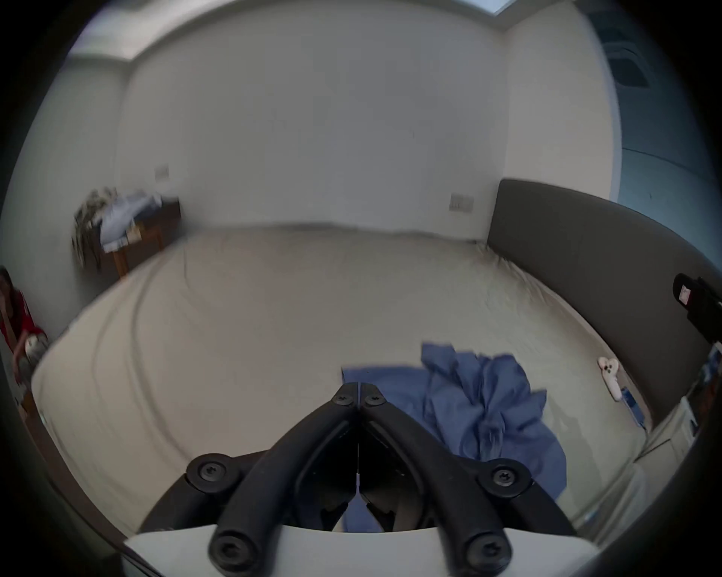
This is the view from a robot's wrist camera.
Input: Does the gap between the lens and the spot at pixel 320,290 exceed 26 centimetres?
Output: yep
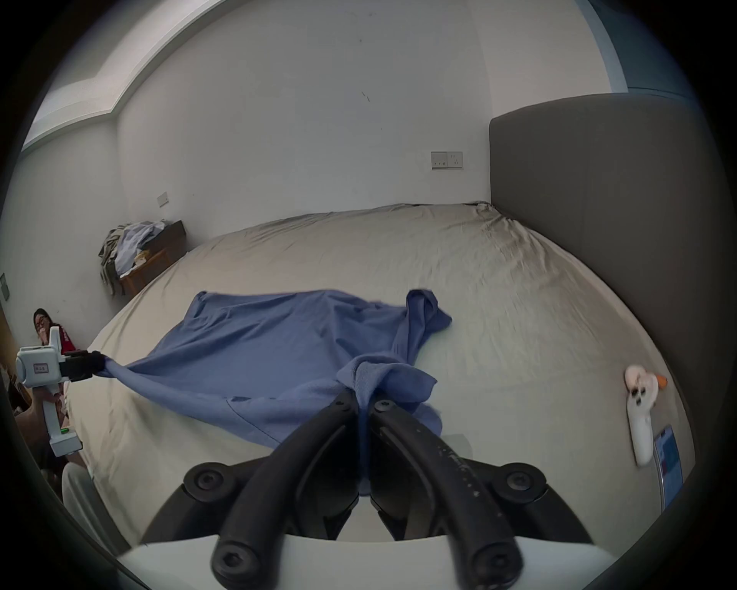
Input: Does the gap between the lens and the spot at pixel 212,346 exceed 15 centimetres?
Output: yep
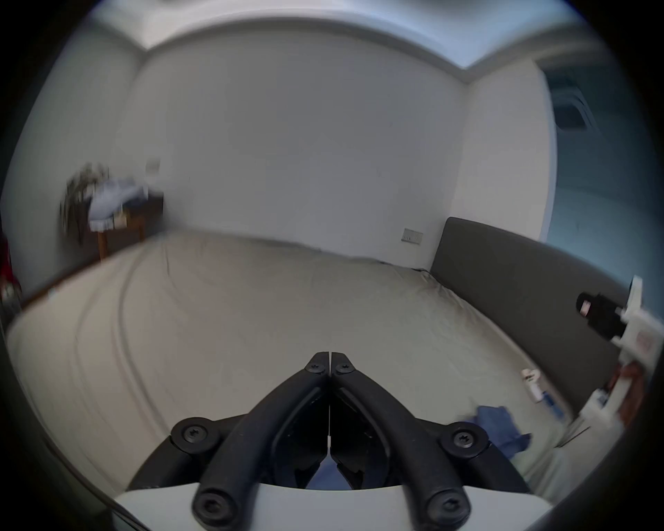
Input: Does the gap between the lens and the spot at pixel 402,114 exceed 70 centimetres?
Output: yep
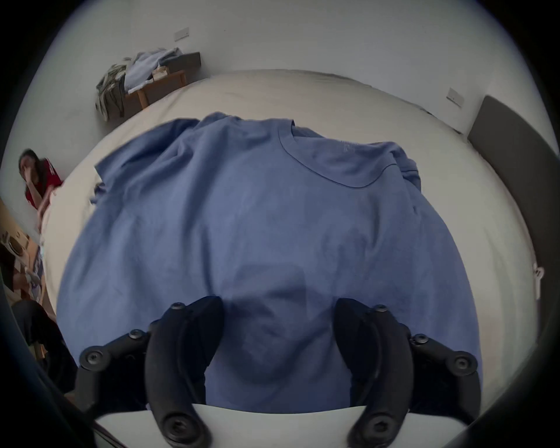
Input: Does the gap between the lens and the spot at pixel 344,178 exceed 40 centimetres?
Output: nope
